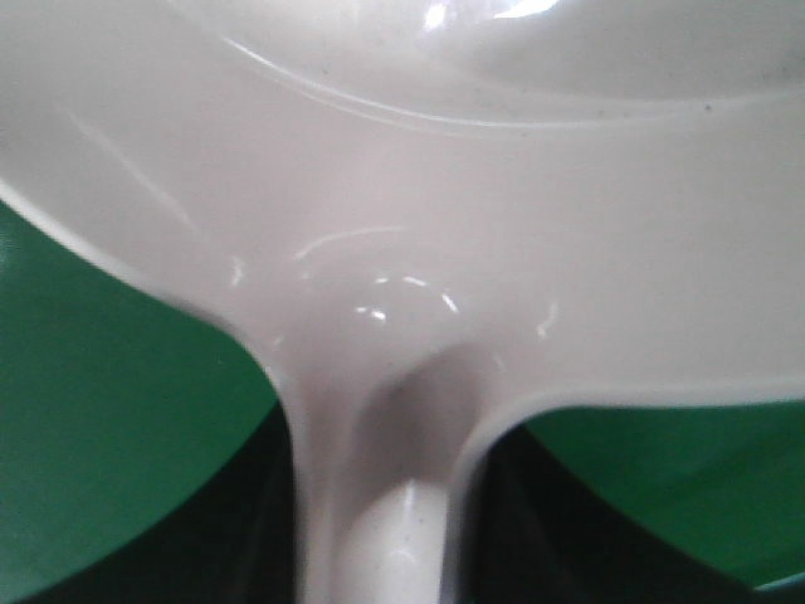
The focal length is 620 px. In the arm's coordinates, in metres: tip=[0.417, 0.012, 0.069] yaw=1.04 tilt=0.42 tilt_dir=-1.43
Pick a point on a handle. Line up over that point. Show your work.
Handle: at (379, 530)
Spot straight below the gripper: (385, 430)
Gap right in the picture: about 0.005 m
Gap up in the picture: about -0.001 m
Picture right, in the arm's axes = (cos(yaw), sin(yaw)) = (cos(1.04), sin(1.04)) = (0.506, 0.862)
Picture up, in the arm's axes = (-sin(yaw), cos(yaw)) = (-0.862, 0.506)
Move = gap right * picture right + gap up * picture up = 0.005 * (0.506, 0.862) + (-0.001) * (-0.862, 0.506) = (0.003, 0.004) m
Target = tip + move = (0.417, 0.012) + (0.003, 0.004) = (0.420, 0.016) m
Distance to move = sqrt(0.003^2 + 0.004^2) = 0.005 m
Lined up before the move (within 0.02 m)? 0.005 < 0.02, so yes
